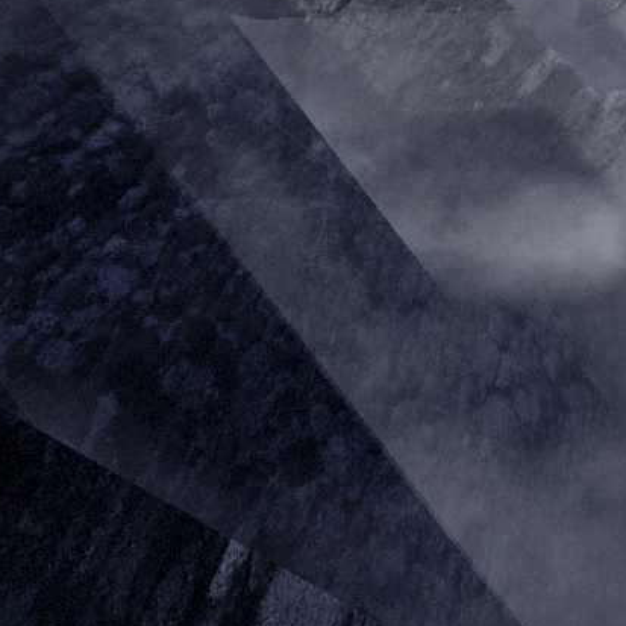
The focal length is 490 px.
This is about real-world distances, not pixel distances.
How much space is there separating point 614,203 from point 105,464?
5040 millimetres

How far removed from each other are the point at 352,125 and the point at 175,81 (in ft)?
5.35

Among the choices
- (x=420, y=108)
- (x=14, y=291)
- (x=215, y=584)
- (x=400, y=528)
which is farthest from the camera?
(x=420, y=108)

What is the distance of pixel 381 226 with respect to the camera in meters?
4.14

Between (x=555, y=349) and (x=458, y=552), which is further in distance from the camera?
(x=555, y=349)

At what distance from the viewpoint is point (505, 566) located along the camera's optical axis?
3.61 m

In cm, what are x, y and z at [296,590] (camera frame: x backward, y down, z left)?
(-181, 96, 5)

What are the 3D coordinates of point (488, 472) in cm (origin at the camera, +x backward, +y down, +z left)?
(-382, 121, -138)

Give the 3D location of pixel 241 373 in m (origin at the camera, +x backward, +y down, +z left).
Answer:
(-3.13, 0.36, 0.44)

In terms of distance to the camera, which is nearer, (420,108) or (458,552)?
(458,552)

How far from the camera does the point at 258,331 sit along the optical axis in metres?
3.28

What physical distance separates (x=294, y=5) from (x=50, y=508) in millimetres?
4157

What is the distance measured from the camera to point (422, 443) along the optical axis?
3.61 meters

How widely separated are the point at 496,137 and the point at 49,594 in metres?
4.66

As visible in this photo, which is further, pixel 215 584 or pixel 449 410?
pixel 449 410

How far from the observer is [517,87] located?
4.27m

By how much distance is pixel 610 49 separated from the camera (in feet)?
19.4

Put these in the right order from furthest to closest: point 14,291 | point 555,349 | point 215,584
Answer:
point 555,349, point 14,291, point 215,584

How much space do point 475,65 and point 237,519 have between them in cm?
414

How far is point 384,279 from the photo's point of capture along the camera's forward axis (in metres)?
3.96

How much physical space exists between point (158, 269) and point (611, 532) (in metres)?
4.32

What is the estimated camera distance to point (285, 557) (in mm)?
2909

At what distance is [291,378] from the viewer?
3.28 metres
